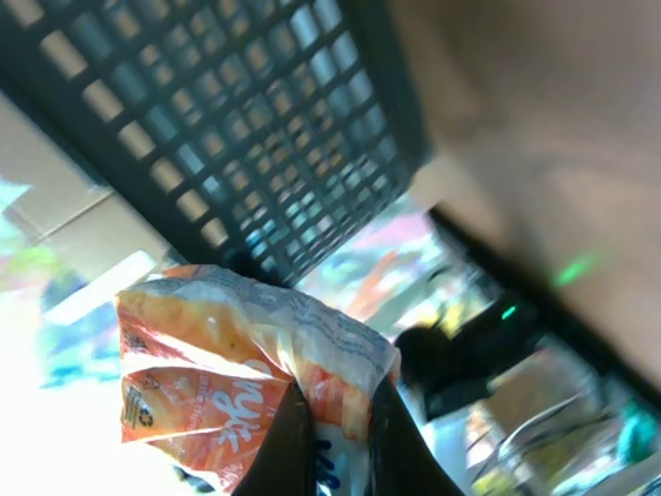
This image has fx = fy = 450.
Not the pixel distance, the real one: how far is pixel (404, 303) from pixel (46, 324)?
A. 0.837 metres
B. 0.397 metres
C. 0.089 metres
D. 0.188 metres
A
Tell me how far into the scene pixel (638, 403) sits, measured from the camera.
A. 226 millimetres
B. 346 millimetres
B
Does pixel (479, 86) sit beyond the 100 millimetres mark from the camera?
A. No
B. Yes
B
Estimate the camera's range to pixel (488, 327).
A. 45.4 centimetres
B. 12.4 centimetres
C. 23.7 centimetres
A
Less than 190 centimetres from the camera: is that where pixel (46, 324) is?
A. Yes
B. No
A
